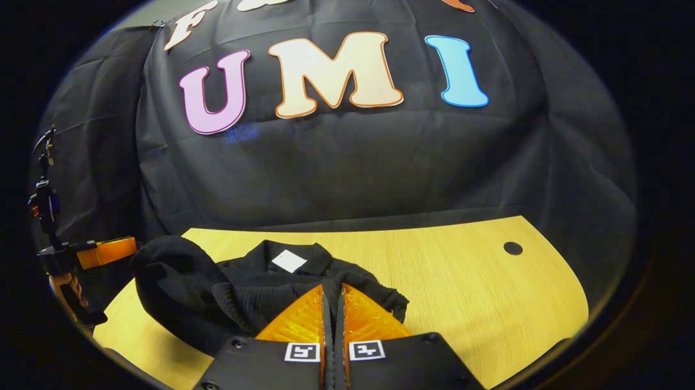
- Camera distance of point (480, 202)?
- It's 60.9 centimetres away.
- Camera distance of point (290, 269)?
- It's 37.3 centimetres away.
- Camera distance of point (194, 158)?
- It's 57.7 centimetres away.
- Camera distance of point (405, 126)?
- It's 52.3 centimetres away.
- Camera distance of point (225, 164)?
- It's 58.1 centimetres away.
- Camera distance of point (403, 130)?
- It's 52.7 centimetres away.
